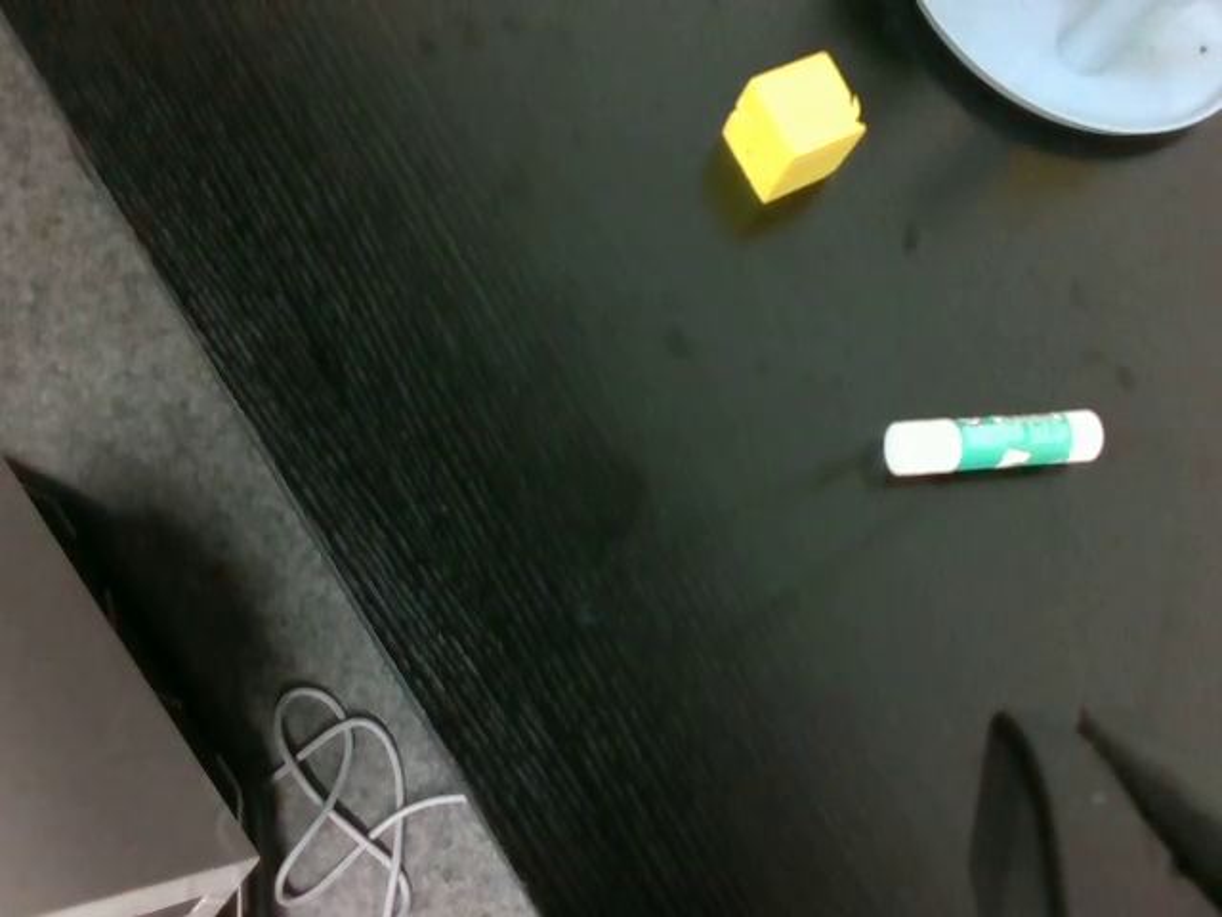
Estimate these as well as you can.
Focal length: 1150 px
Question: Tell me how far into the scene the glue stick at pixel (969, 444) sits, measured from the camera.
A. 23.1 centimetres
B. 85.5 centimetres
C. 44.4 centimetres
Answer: C

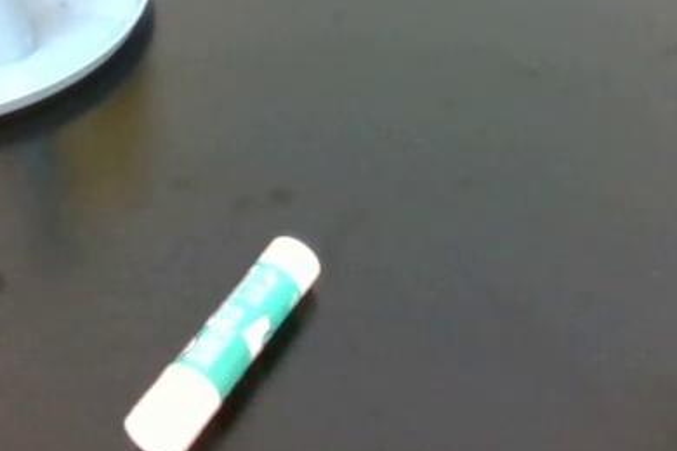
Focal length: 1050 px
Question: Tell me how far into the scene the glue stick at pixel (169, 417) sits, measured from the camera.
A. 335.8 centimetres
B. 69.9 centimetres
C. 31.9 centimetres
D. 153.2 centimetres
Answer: C

